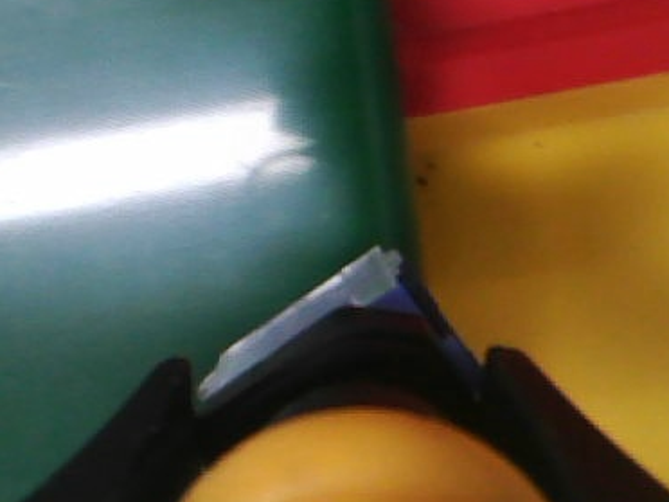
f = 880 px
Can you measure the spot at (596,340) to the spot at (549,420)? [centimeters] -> My estimate is 18.5 cm.
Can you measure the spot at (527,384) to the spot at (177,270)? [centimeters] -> My estimate is 11.7 cm.
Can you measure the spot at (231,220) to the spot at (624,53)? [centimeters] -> My estimate is 11.3 cm.
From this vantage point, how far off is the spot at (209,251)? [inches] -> Around 8.0 in.
